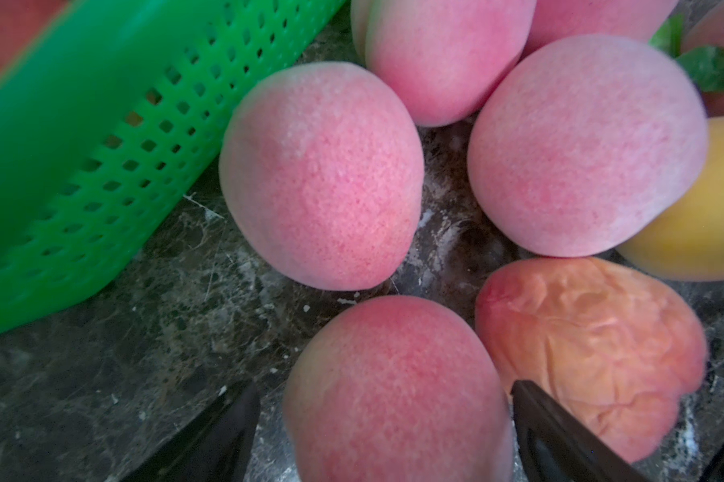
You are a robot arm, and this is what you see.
up or down in the cam view to aim at the pink fuzzy peach @ (396, 383)
=> up
Report the depth value at the pink fuzzy peach @ (396, 383). I need it in inches. Leave out the unit.
=> 2.9
